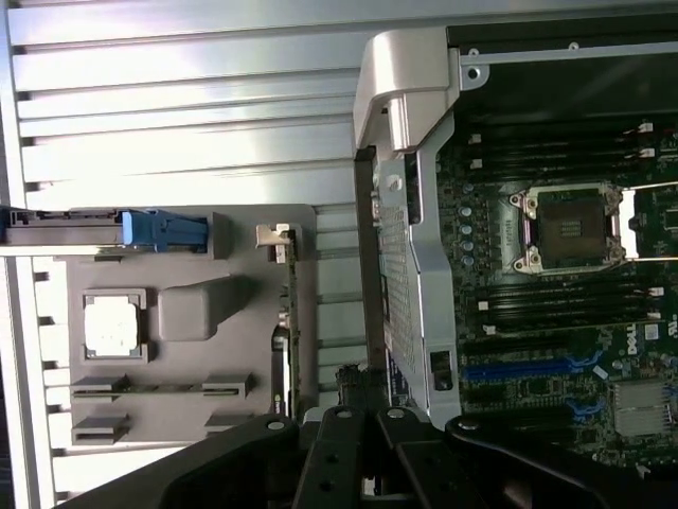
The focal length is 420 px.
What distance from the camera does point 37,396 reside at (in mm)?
373

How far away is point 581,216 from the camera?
0.352 meters

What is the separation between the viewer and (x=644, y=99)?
308 millimetres

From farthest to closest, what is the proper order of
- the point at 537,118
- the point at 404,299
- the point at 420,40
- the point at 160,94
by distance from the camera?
the point at 160,94 → the point at 537,118 → the point at 404,299 → the point at 420,40

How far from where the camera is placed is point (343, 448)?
89mm

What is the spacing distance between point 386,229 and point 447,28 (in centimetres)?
13.6

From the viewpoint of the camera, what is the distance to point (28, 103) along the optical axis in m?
0.367

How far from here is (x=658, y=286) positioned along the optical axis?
0.346m

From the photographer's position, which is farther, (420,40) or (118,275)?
(118,275)

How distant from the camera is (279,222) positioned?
365mm

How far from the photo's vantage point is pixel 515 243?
1.155 ft

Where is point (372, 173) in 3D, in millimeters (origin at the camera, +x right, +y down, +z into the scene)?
(29, -73, 352)

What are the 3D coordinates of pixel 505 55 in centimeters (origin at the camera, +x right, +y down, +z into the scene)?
(8.2, -10.0, 20.3)

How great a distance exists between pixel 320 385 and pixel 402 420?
281 mm

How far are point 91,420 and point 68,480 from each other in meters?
0.074

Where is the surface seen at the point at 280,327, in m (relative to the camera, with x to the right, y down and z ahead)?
(-0.042, 0.050, 0.307)

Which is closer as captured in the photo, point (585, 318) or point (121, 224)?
point (121, 224)

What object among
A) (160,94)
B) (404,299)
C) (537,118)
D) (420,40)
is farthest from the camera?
(160,94)

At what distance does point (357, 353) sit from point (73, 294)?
256 millimetres

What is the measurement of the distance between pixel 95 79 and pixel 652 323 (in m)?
0.533

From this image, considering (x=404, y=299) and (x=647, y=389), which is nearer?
(x=404, y=299)

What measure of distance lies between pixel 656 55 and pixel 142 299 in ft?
1.272

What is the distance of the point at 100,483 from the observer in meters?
0.377
